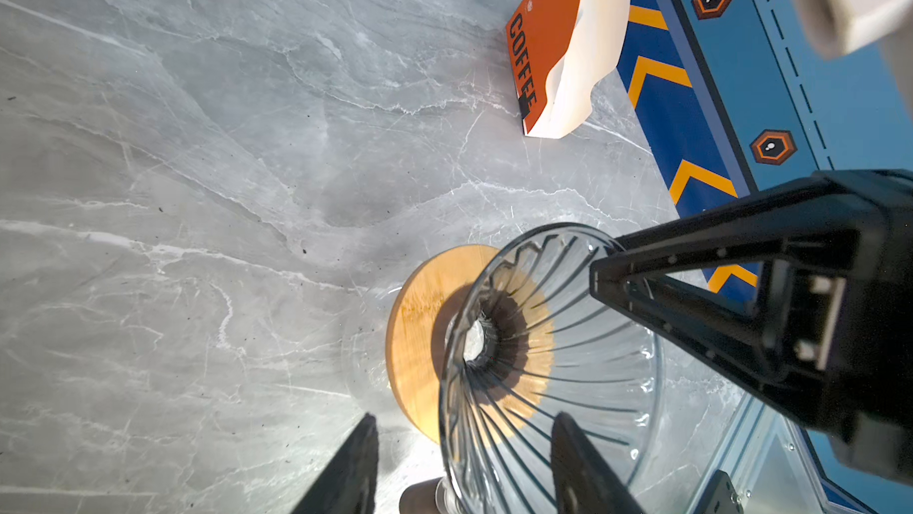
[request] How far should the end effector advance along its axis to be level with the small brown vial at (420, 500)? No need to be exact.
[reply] 6 cm.
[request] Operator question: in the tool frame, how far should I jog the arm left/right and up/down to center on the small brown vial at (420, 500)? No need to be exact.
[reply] 3 cm left, 14 cm down.
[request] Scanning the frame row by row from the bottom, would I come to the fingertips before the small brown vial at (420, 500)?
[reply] No.
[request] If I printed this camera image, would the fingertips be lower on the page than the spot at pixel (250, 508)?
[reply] No.
